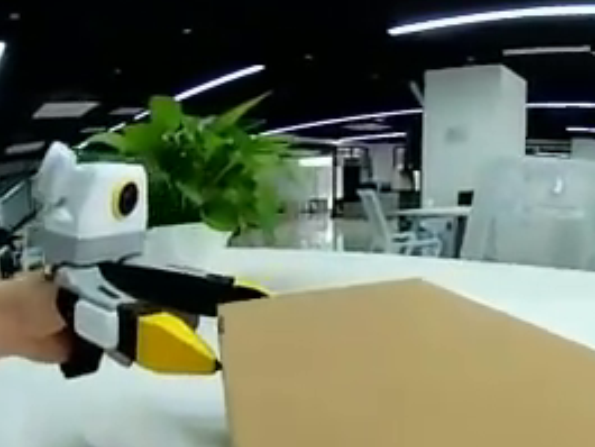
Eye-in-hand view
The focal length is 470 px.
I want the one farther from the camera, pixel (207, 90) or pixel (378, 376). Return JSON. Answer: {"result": "pixel (207, 90)"}
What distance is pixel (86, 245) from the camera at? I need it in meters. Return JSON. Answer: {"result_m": 0.29}
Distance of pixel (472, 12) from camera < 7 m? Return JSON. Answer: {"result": true}
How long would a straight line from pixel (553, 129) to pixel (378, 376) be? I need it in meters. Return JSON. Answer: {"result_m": 5.91}
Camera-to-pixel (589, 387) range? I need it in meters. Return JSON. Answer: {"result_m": 0.13}
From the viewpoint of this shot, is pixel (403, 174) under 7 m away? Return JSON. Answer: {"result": true}
